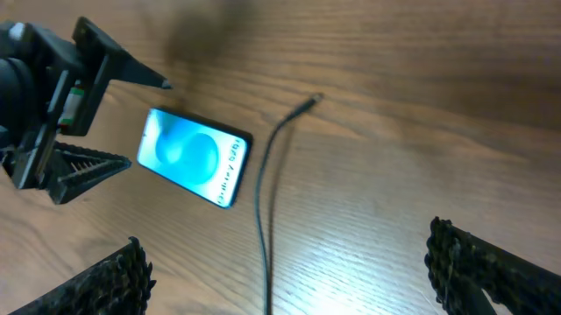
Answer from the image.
The forward offset of the phone located at (x=194, y=150) from the gripper's fingertips along the approach axis is 21 centimeters.
Centering the tool tip on the phone located at (x=194, y=150) calls for a sideways translation of 9 centimeters to the left.
